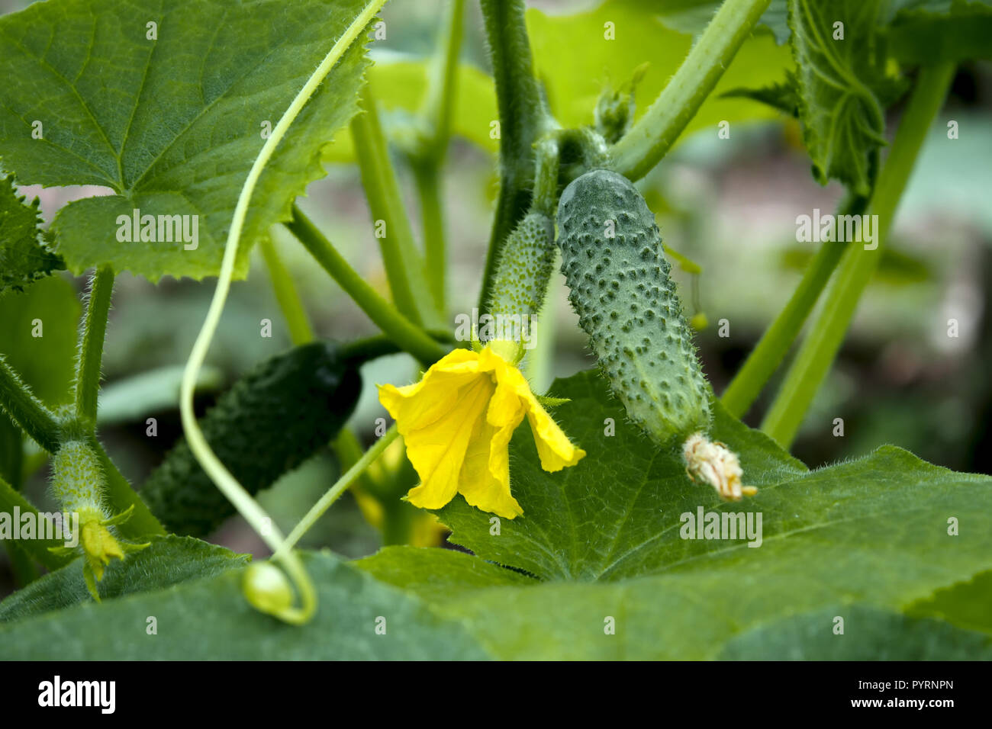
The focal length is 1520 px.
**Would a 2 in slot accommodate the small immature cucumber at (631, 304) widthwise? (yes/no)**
Yes

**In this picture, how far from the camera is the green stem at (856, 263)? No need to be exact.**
I'd estimate 17 in.

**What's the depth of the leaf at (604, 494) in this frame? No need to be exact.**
It's roughly 13 in from the lens.

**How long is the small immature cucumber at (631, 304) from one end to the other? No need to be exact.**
Roughly 2 in.

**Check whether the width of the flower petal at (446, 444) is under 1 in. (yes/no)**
Yes

